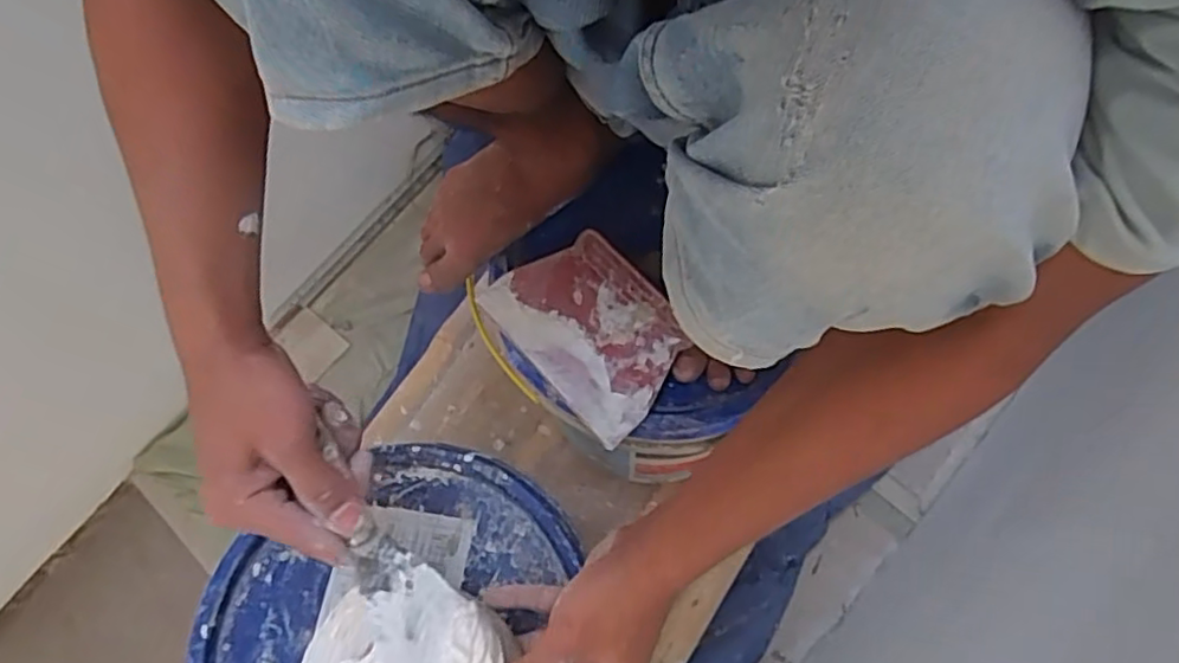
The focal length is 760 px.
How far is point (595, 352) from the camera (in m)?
0.630
